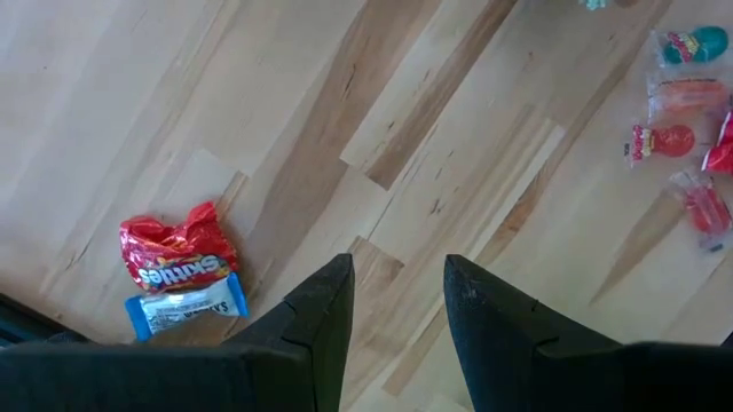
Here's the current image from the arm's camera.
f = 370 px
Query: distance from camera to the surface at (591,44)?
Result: 271mm
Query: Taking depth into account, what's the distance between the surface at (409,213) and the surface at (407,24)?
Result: 136mm
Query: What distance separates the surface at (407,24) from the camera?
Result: 261mm
